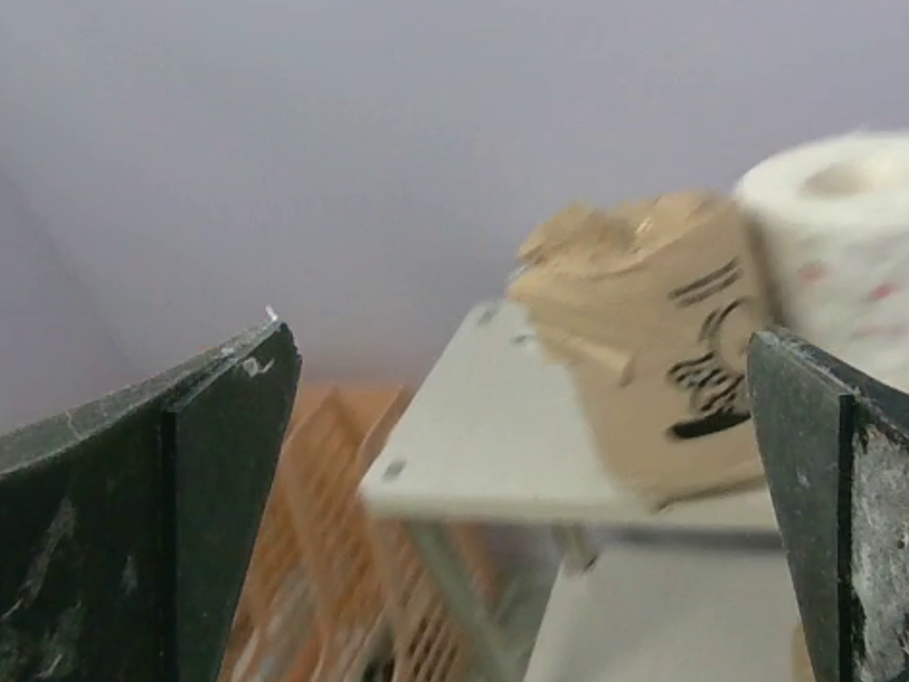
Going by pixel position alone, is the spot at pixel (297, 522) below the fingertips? Yes
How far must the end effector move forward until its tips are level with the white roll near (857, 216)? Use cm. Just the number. 14.2
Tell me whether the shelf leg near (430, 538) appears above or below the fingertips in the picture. Below
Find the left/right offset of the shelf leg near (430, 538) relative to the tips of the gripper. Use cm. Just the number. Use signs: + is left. 7.1
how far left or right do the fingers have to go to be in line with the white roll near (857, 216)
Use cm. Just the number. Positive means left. -13.9
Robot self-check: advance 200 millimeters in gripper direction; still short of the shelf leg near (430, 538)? No
